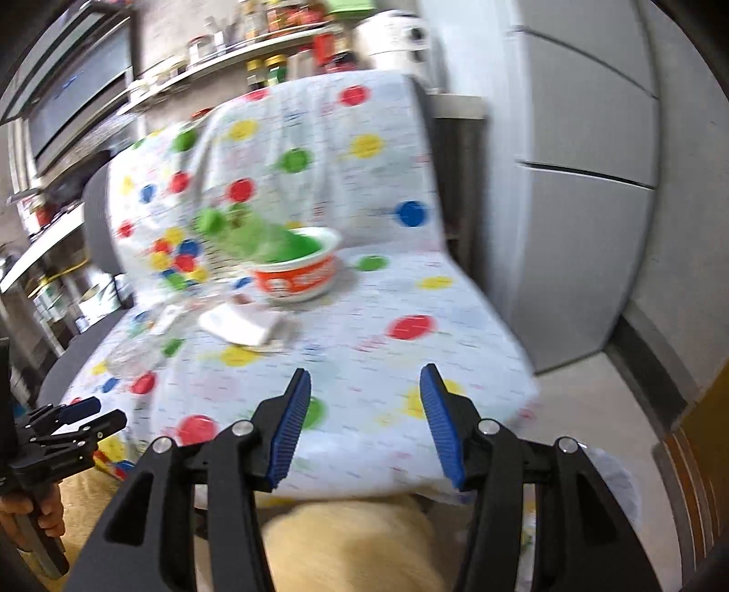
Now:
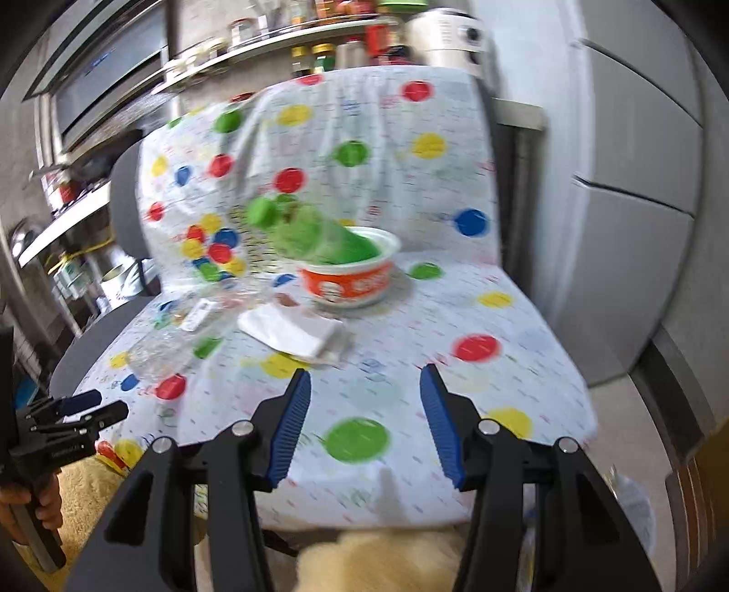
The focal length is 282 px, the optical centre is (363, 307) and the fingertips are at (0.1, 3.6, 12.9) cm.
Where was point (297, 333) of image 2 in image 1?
[249, 326]
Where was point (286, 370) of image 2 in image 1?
[242, 359]
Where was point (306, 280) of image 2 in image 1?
[259, 279]
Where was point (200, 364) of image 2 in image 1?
[167, 361]
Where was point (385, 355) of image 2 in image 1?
[326, 340]
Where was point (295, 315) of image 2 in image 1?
[248, 312]
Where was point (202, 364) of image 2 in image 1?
[169, 361]
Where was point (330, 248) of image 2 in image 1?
[272, 248]
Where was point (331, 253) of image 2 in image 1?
[274, 252]
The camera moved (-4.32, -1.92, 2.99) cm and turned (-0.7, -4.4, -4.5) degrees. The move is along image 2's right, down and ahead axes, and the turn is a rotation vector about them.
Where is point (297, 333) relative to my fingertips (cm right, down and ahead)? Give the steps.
In image 1: (249, 326)
Lens distortion: too large to triangulate
Estimated depth ≈ 29.6 cm
Right of the camera ≈ -7.1 cm
Down from the camera ≈ 2.8 cm
From the fingertips = (right, down, depth) − fingertips = (-7.1, 2.8, 29.6) − (0.1, 3.6, 12.9) = (-7.2, -0.8, 16.7) cm
Would closing now pinch that exact spot? no
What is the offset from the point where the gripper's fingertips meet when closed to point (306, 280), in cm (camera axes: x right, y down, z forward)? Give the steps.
In image 1: (259, 279)
Lens distortion: too large to triangulate
Estimated depth ≈ 35.2 cm
Right of the camera ≈ -7.3 cm
Down from the camera ≈ -3.5 cm
From the fingertips = (right, down, depth) − fingertips = (-7.3, -3.5, 35.2) − (0.1, 3.6, 12.9) = (-7.4, -7.1, 22.3) cm
Would closing now pinch that exact spot? no
